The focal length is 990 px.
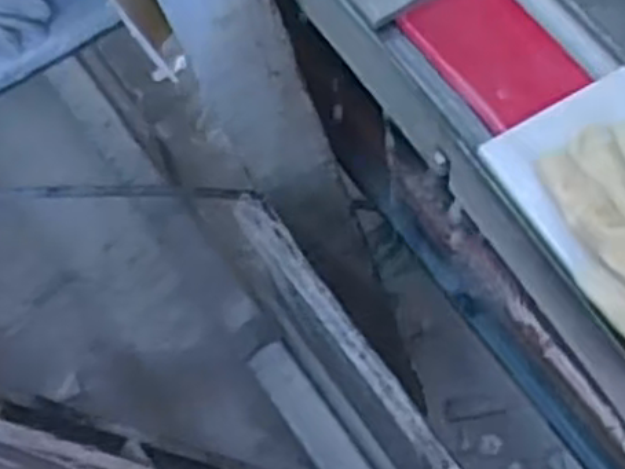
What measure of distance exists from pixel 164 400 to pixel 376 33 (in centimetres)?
82.9

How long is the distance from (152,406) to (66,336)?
14.4 centimetres

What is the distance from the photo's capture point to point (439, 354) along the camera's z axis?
4.290ft

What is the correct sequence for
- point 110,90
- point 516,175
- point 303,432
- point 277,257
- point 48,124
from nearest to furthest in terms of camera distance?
point 516,175 → point 277,257 → point 303,432 → point 110,90 → point 48,124

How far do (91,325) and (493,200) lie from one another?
2.843 ft

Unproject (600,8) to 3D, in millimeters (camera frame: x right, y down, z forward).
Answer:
(463, -363, 1575)

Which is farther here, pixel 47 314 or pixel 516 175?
pixel 47 314

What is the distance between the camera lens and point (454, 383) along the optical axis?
1306mm

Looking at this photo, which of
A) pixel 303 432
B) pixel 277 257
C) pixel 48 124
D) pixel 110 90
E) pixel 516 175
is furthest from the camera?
pixel 48 124

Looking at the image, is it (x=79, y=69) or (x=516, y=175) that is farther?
(x=79, y=69)

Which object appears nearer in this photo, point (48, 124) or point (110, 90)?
point (110, 90)

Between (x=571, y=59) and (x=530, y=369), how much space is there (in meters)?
0.295

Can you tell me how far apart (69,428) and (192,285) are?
9.94 inches

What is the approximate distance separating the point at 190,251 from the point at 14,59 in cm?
54.0

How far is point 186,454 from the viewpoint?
1.163 m

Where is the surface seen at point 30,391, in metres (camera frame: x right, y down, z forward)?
(-0.356, 0.198, 1.262)

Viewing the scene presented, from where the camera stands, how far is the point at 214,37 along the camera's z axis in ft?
2.072

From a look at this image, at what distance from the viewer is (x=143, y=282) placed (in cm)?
132.7

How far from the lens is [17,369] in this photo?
1.267m

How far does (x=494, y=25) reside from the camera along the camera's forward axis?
57.8 centimetres

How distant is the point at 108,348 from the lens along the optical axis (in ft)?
4.266

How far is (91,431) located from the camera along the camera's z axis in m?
1.182

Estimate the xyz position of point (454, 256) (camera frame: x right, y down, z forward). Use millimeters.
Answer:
(116, 18, 812)
